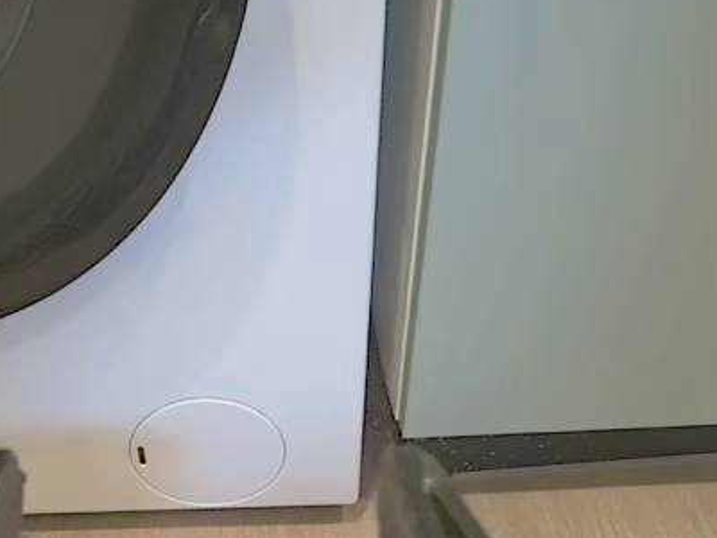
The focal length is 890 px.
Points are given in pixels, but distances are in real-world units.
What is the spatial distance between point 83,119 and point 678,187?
0.349 m

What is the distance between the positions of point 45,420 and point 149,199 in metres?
0.221

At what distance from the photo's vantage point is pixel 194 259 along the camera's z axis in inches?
20.60

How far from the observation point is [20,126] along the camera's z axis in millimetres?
436

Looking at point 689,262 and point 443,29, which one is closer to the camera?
point 443,29

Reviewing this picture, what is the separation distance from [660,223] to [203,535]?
38.7cm

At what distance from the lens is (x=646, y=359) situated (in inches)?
25.36

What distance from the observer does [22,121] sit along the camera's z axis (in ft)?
1.428

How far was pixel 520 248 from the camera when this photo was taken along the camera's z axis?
0.573 metres

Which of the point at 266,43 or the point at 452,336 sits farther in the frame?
the point at 452,336

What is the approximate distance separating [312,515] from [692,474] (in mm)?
306

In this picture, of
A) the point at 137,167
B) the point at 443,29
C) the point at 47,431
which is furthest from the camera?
the point at 47,431

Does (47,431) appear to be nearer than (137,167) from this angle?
No

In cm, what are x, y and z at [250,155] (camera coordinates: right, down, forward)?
(-6.1, -6.3, 49.2)

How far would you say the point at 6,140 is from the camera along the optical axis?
44.0 centimetres

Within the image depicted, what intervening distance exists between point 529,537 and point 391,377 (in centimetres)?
17.6

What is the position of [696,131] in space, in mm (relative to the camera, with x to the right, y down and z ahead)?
(185, -76, 548)

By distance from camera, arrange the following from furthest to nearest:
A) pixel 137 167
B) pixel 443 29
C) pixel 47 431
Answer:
1. pixel 47 431
2. pixel 443 29
3. pixel 137 167

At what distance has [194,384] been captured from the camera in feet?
1.904

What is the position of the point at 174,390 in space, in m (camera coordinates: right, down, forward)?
(-0.124, 0.081, 0.582)

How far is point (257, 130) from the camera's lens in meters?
0.484

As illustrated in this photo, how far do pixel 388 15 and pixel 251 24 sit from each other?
0.082 m

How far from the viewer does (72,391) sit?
22.47 inches
